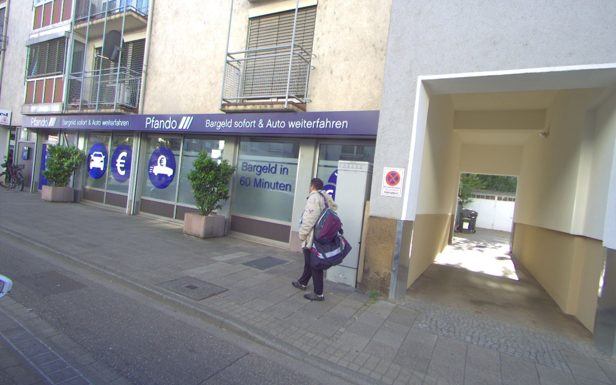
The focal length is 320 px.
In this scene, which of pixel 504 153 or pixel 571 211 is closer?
pixel 571 211

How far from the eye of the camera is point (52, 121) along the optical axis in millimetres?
11303

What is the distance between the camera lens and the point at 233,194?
7.98 metres

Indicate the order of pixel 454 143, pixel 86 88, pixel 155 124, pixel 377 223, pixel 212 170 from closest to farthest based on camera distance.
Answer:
1. pixel 377 223
2. pixel 212 170
3. pixel 155 124
4. pixel 454 143
5. pixel 86 88

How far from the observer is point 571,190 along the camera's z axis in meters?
5.27

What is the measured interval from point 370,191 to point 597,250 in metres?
3.22

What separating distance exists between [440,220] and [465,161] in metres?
6.02

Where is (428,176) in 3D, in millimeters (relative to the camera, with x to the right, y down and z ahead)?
(2218, -435, 5906)

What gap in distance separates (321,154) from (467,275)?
420cm

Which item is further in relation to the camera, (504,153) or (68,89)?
(504,153)

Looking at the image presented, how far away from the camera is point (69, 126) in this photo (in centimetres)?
1070

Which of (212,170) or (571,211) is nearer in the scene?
(571,211)

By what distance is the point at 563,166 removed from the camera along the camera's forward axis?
235 inches

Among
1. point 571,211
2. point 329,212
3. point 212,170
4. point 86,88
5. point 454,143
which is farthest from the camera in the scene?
point 86,88

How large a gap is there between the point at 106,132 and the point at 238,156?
643cm

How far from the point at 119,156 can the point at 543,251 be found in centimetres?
1214

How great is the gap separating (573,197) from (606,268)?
5.46ft

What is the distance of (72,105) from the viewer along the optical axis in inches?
415

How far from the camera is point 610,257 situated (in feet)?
11.9

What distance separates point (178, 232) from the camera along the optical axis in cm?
786

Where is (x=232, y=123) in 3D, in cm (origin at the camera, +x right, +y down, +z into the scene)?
(-177, -173, 731)

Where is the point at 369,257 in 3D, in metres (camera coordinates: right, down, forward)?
(0.89, 0.80, 4.72)

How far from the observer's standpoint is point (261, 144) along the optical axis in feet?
30.5
